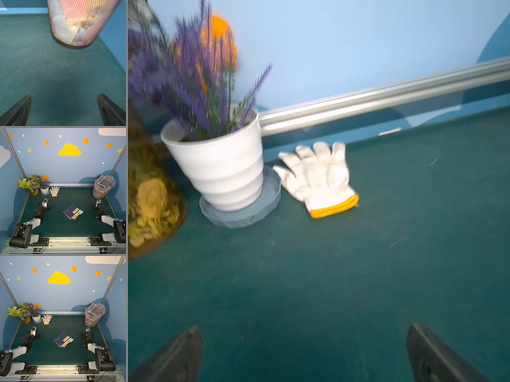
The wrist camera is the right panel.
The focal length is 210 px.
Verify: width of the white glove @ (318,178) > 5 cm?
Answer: Yes
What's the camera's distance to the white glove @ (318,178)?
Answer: Roughly 32.5 cm
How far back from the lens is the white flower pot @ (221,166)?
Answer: Roughly 25.3 cm
